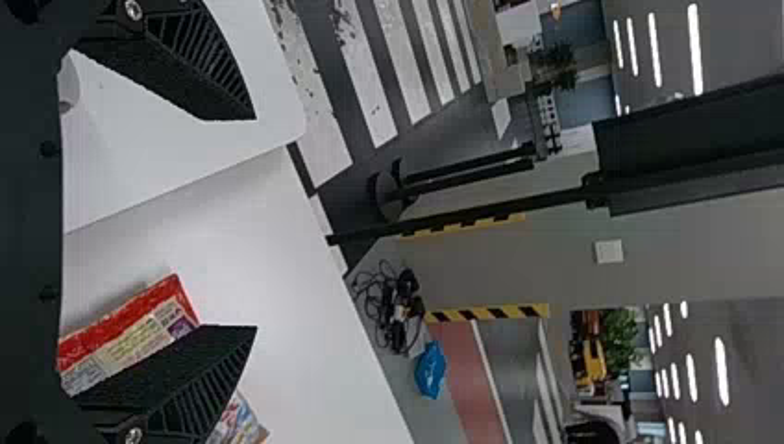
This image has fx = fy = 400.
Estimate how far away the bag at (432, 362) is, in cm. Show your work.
Real size ≈ 32.7 cm
Endpoints: (423, 394), (439, 342)
Size in the image = √((439 - 423)² + (394 - 342)²) = 54 px
Depth = focal length × real size / size in the image = 400 × 32.7 / 54 = 242.2 cm
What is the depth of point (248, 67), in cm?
51.3
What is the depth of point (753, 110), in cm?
113.7
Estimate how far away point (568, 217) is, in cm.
207.1
